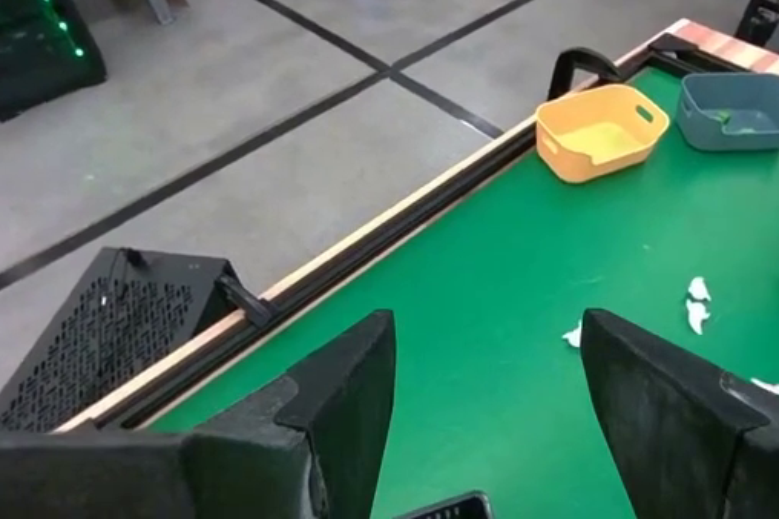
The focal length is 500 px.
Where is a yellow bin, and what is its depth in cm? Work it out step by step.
Position in the image: (603, 125)
Edges: (539, 151), (661, 109)
Apparent size = √((661 − 539)² + (151 − 109)²) = 129 px
Actual size ≈ 17.5 cm
Distance from the camera = focal length × actual size / apparent size = 500 × 17.5 / 129 = 67.8 cm
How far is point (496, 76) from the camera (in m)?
2.45
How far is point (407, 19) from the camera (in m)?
2.79
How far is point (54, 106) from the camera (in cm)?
224.7
